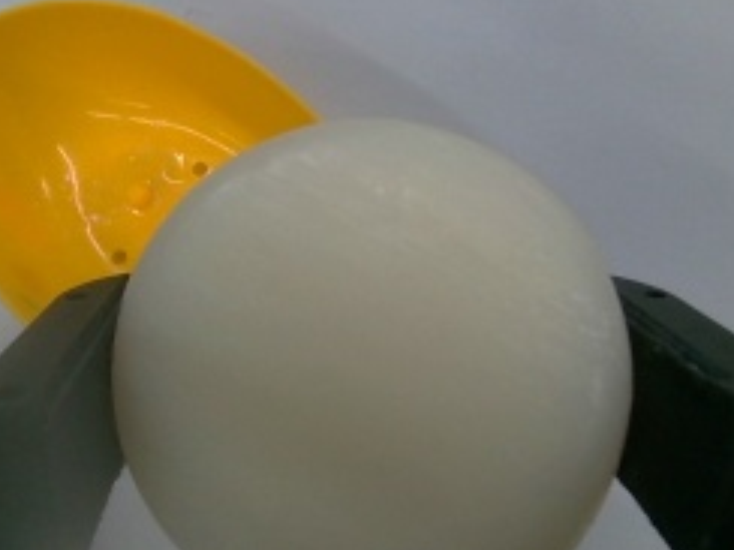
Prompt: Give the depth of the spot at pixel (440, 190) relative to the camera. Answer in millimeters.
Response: ~77 millimeters

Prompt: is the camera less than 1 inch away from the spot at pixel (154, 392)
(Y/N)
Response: N

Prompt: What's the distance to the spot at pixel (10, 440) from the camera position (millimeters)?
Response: ~62 millimeters

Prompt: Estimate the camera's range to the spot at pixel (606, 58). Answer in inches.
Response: ~7.9 inches

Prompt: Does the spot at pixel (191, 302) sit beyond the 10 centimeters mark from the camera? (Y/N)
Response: N

